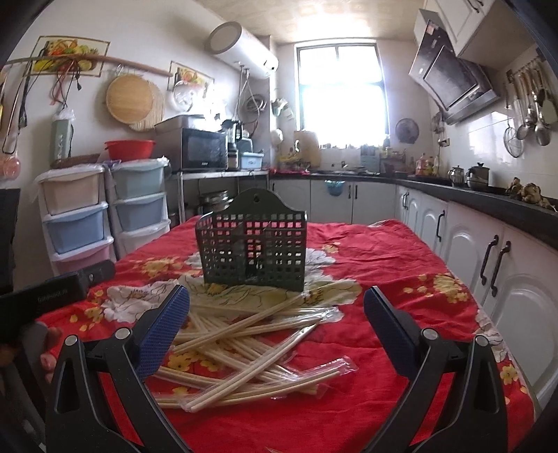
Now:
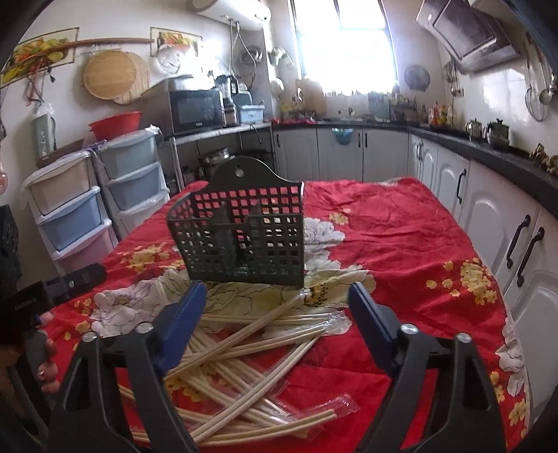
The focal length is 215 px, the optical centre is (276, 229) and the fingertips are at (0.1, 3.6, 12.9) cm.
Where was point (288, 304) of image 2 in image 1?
[292, 300]
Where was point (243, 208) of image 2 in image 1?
[256, 229]
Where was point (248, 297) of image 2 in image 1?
[258, 295]
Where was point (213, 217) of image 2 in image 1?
[233, 231]
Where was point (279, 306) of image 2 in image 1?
[284, 301]
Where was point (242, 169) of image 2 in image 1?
[258, 197]
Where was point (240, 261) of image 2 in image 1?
[248, 273]
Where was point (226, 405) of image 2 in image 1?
[241, 369]
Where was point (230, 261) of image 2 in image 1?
[242, 270]
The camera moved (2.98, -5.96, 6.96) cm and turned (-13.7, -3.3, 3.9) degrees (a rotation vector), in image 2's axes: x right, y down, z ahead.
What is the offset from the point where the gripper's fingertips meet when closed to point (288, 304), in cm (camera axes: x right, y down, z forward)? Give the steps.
In image 1: (292, 300)
Lens distortion: small
Corrected for the turn = (292, 300) rotated by (13.7, 3.3, -3.9) degrees = (306, 245)
Shift in y = 245 − 304 = -59 px
Pixels from centre = 245 − 229 = 16 px
Depth = (focal length × move down − pixels from centre × move ahead) ÷ shift = (215 × (-5.96) − 16 × 6.96) ÷ (-59) = (-1281.4 − 111.36) ÷ (-59) = -1392.76 ÷ (-59) = 23.6 cm
Right of the camera ≈ 1.4 cm
Down from the camera ≈ 8.6 cm
From the fingertips = (right, down, depth) − fingertips = (1.4, 8.6, 23.6) − (0.1, 3.6, 12.9) = (1.3, 5.0, 10.7) cm
If I closed now, would that point be between the fingertips? no
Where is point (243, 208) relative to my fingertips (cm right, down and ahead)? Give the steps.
In image 1: (256, 229)
Lens distortion: small
Corrected for the turn = (256, 229) rotated by (13.7, 3.3, -3.9) degrees = (266, 178)
Shift in y = 178 − 208 = -30 px
Pixels from centre = 178 − 229 = -51 px
Depth = (focal length × move down − pixels from centre × move ahead) ÷ shift = (215 × (-5.96) − (-51) × 6.96) ÷ (-30) = (-1281.4 − (-354.96)) ÷ (-30) = -926.44 ÷ (-30) = 30.9 cm
Right of the camera ≈ -4.9 cm
Down from the camera ≈ -3.0 cm
From the fingertips = (right, down, depth) − fingertips = (-4.9, -3.0, 30.9) − (0.1, 3.6, 12.9) = (-5.0, -6.6, 18.0) cm
If I closed now, would that point be between the fingertips? no
